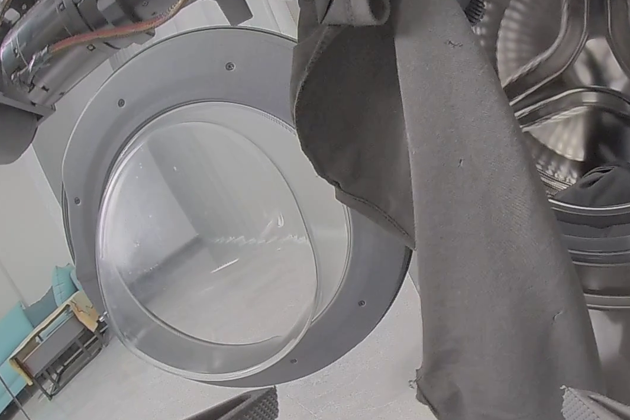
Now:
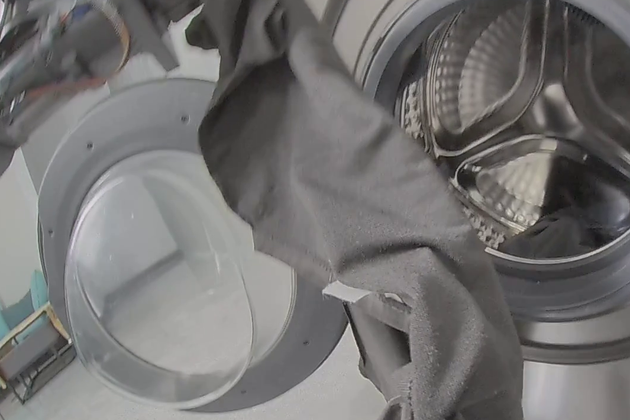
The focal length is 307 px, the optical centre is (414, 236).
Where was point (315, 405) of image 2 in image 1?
[356, 376]
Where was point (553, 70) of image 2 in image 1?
[594, 24]
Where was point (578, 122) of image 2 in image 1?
[623, 74]
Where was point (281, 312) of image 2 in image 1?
[337, 270]
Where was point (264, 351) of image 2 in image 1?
[318, 314]
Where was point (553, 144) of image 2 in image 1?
[597, 97]
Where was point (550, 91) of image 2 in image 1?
[592, 44]
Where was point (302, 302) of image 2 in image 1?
[358, 263]
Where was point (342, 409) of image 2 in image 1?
[385, 378]
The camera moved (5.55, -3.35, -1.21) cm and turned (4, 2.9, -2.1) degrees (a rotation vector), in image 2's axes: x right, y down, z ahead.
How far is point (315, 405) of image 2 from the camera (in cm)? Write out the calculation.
In image 1: (356, 376)
Lens distortion: too large to triangulate
Depth by eye ≈ 67.0 cm
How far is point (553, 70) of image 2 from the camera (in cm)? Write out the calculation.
In image 1: (594, 24)
Lens distortion: too large to triangulate
Depth by eye ≈ 41.6 cm
